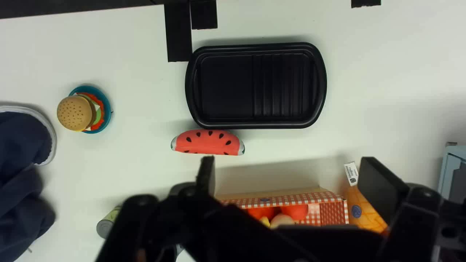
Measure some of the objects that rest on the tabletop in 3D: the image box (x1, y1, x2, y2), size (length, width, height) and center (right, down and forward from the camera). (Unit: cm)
black tray: [185, 43, 327, 129], [25.5, 15.5, 2.8], [4.2, -8.3, 50.8] cm

